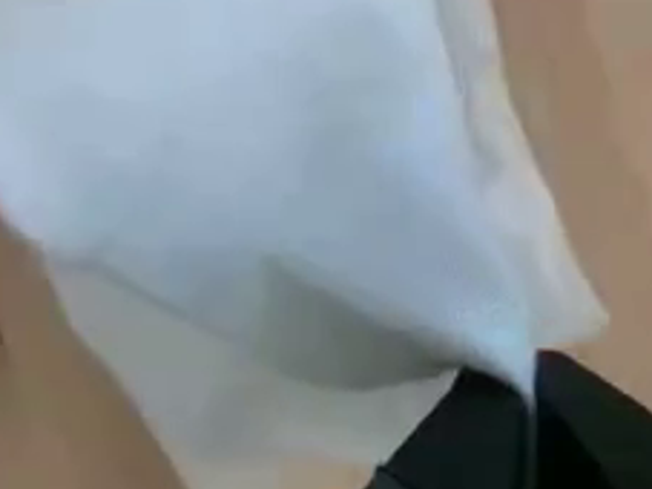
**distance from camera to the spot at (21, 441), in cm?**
About 33.9 centimeters.

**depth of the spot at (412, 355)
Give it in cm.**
The depth is 11.1 centimeters.

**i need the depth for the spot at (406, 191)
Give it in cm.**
Looks like 11.4 centimeters.

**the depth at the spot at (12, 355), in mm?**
That's 338 millimeters.

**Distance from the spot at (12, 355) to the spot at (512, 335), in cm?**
27.0 centimeters

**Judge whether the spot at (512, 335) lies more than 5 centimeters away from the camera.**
Yes.

